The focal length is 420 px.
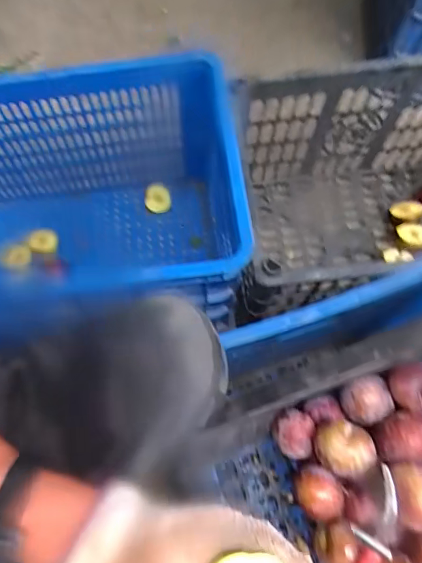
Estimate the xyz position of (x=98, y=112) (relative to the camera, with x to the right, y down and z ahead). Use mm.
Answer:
(-190, -282, 707)

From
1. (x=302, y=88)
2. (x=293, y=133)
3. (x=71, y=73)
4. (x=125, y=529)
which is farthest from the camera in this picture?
(x=293, y=133)

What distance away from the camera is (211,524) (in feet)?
0.856

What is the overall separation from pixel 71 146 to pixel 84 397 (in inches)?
23.50

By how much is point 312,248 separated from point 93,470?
2.273 ft

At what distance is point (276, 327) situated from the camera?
1.622 feet

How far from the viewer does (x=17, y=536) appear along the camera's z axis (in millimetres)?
257

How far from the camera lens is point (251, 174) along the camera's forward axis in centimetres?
90.1

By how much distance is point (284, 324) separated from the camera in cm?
49.5

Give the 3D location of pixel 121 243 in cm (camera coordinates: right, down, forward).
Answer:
(-20.3, -8.5, 93.9)

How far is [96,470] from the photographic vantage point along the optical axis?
0.940 feet

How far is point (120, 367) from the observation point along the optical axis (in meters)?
0.301

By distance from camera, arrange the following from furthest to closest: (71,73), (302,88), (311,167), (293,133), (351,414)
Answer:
(311,167)
(293,133)
(302,88)
(71,73)
(351,414)

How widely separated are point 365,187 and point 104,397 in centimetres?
84.8

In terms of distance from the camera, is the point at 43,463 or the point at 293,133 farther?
the point at 293,133

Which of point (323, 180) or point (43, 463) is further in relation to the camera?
point (323, 180)

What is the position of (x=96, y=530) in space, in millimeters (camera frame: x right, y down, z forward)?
(-75, 163, 264)

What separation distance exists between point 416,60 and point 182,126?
1.289ft

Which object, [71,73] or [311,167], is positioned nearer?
[71,73]

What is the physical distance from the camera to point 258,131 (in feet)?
2.573

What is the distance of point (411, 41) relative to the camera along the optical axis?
0.977m

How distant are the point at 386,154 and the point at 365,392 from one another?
0.584 meters

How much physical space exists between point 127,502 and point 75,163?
689 millimetres
